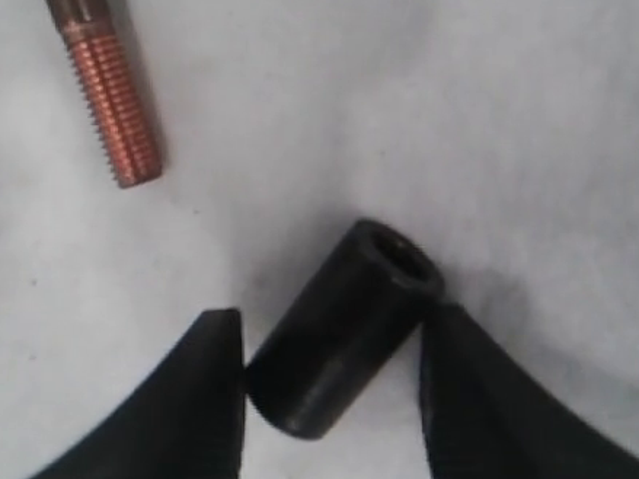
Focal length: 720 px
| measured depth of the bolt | 12.4 cm |
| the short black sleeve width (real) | 1.7 cm |
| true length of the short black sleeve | 3.7 cm |
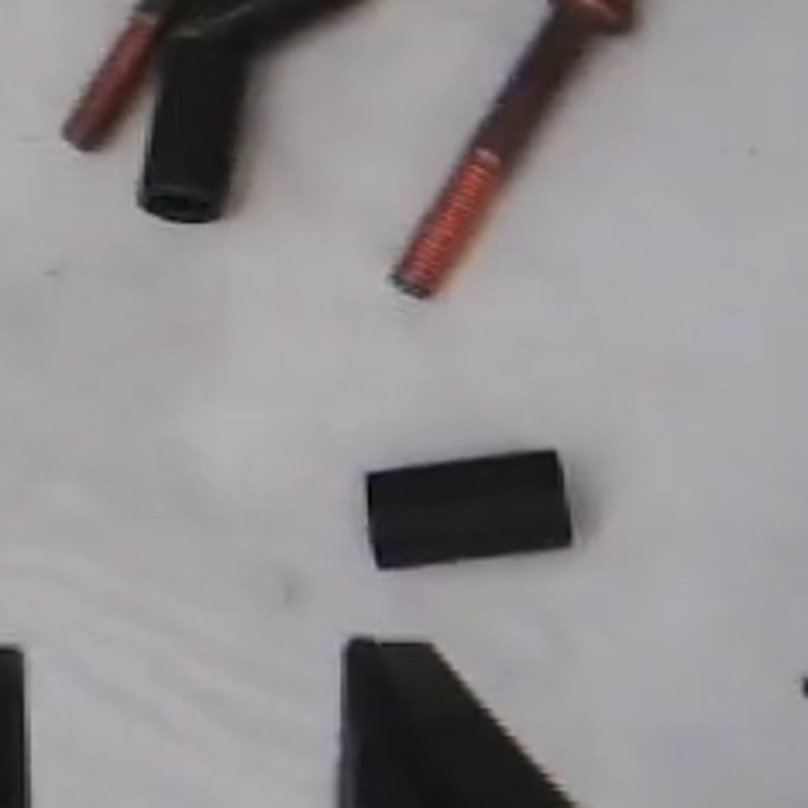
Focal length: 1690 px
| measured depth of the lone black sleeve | 29.4 cm |
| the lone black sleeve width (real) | 1.8 cm |
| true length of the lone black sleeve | 3.4 cm |
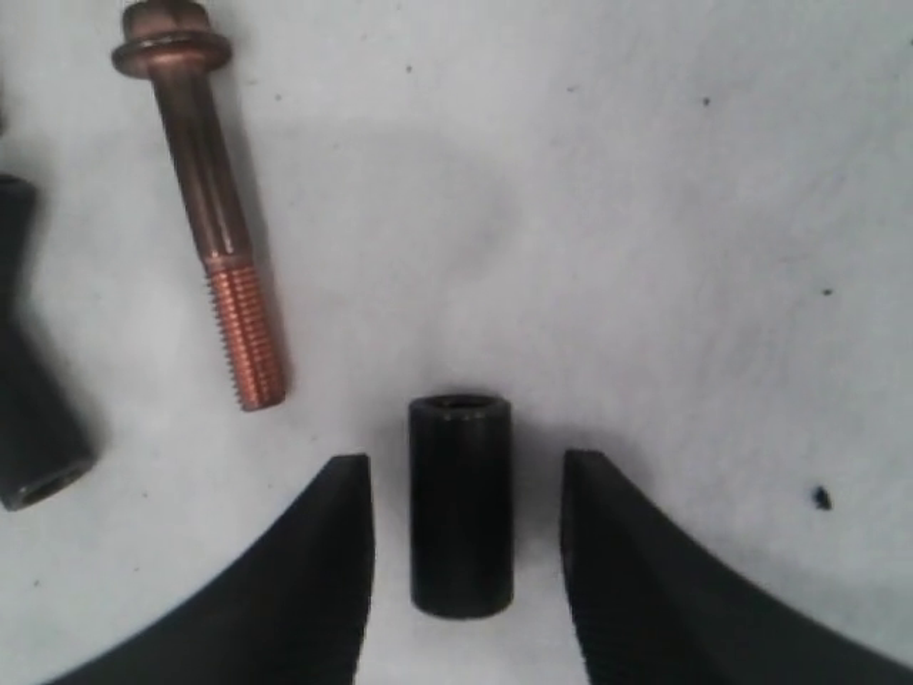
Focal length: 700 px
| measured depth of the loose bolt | 12.7 cm |
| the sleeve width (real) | 1.8 cm |
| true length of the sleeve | 3.7 cm |
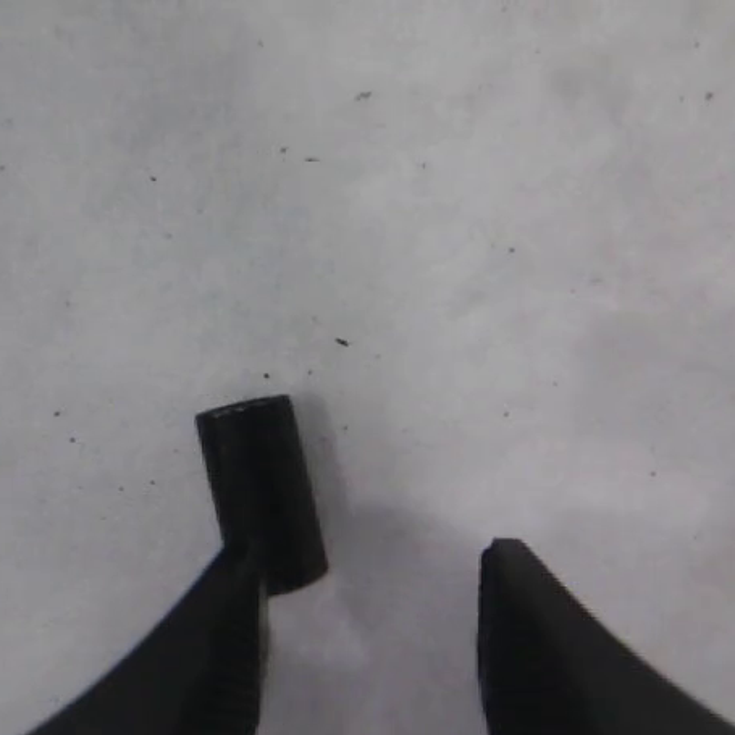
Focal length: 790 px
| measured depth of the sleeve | 14.0 cm |
